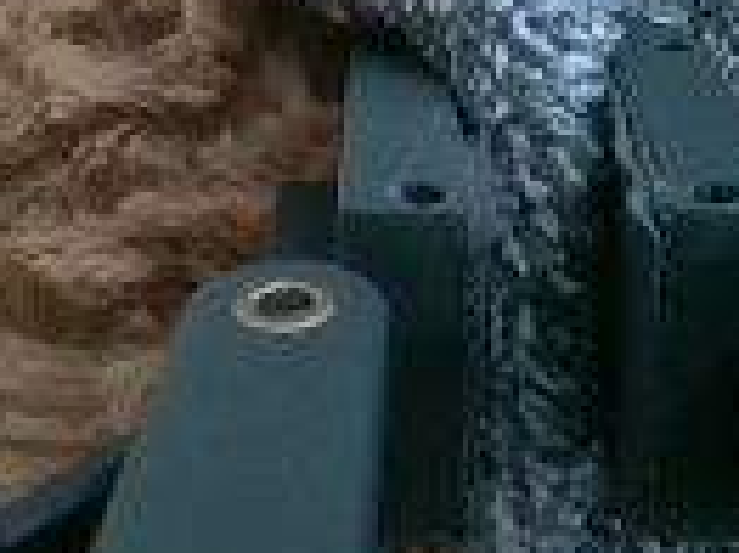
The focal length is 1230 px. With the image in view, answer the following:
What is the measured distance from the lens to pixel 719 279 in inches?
3.24

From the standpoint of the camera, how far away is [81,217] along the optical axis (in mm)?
129

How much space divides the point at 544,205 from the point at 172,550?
4.7cm

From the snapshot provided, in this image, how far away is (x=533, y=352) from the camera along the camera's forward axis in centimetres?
9.7

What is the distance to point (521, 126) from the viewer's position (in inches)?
3.78

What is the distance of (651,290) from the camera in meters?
0.084

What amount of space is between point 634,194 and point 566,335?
0.015m

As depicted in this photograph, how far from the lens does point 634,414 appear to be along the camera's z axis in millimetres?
89

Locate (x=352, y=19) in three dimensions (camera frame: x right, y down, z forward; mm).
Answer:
(-1, -24, 111)

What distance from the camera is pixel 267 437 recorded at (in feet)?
0.218

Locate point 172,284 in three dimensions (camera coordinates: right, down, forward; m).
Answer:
(-0.020, 0.001, 0.126)

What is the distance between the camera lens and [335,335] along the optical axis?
74 mm

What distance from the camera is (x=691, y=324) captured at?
83 mm

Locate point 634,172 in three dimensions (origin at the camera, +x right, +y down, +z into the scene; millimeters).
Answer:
(19, -8, 88)
